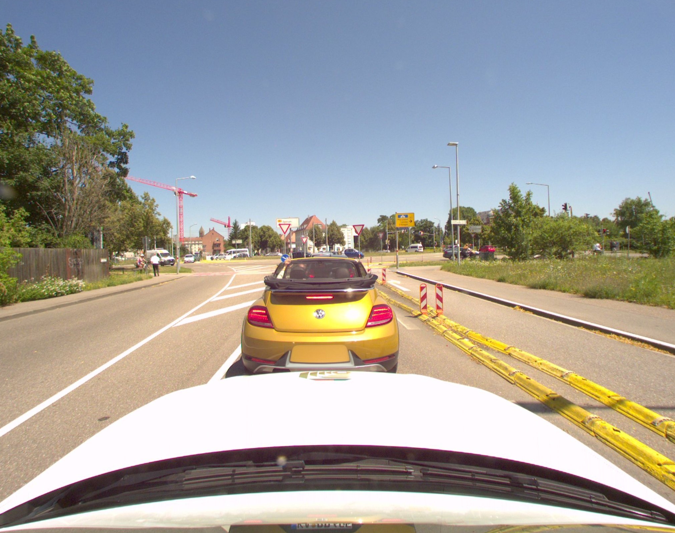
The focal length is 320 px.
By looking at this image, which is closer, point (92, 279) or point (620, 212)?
point (92, 279)

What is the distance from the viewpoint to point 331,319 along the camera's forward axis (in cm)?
337

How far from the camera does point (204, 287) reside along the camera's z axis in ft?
50.7

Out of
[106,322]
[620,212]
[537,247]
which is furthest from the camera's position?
[620,212]

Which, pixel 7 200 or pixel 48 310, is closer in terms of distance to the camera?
pixel 48 310

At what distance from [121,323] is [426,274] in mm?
14744

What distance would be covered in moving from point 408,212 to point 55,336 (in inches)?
913

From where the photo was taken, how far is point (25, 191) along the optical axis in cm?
1648

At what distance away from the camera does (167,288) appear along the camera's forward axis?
16.1m

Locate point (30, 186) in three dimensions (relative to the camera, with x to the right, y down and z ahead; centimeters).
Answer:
(-1556, -402, 1531)

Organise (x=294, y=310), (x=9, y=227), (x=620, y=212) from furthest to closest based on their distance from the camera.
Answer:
1. (x=620, y=212)
2. (x=9, y=227)
3. (x=294, y=310)

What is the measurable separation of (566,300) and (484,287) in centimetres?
313

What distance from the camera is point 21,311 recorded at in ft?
30.6

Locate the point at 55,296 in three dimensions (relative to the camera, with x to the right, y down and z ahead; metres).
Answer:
(-11.50, 1.20, 12.58)

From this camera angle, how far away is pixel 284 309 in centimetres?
348

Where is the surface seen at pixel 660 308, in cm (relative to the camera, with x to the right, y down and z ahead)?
(678, 84, 722)

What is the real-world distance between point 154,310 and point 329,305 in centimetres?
761

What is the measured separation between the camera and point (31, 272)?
12.5 meters

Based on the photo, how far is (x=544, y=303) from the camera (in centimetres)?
841

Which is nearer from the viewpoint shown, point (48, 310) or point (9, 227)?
point (48, 310)

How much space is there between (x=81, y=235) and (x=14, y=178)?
3.83 metres

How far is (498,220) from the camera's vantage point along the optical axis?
81.6ft

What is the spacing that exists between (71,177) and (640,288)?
24.4 meters
